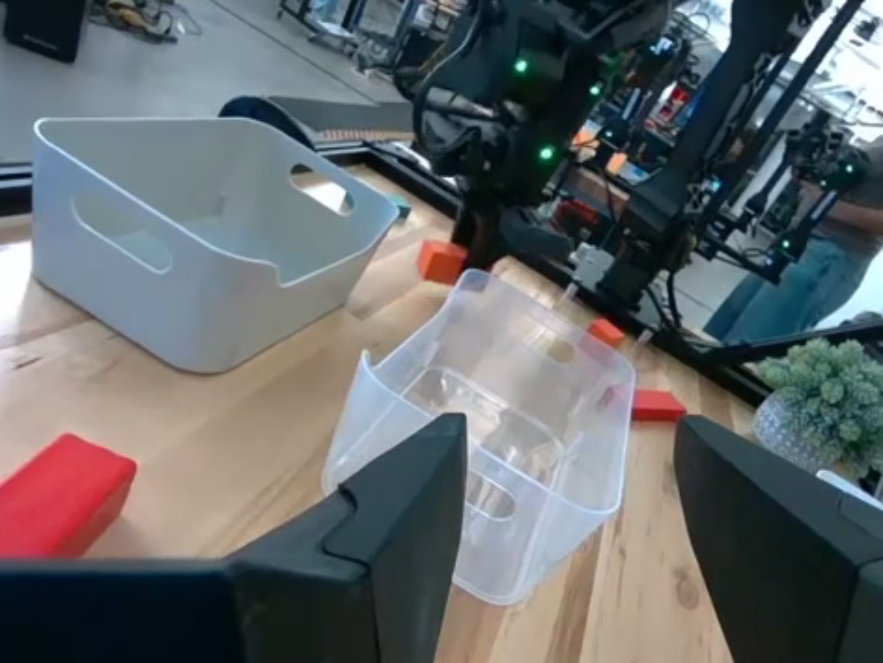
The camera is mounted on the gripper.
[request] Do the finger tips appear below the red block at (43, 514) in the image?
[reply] No.
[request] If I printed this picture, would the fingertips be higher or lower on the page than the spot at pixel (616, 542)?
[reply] Higher.
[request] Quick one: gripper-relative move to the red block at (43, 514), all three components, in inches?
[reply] 6.8 inches left, 2.7 inches down, 2.8 inches forward.
